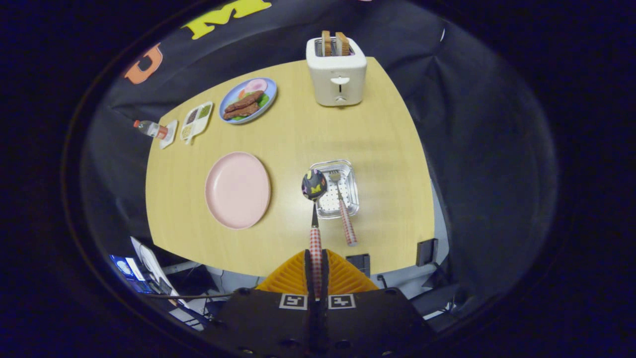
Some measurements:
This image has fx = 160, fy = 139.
What's the range from the camera to the pink plate at pixel (237, 189)?
=> 375 mm
What is the Euclidean distance between the pink plate at pixel (237, 189) and the spot at pixel (385, 165)?
=> 372 mm
Compare the depth of the small divided tray at pixel (195, 122) and the spot at pixel (412, 108); which is closer to the camera?
=> the small divided tray at pixel (195, 122)
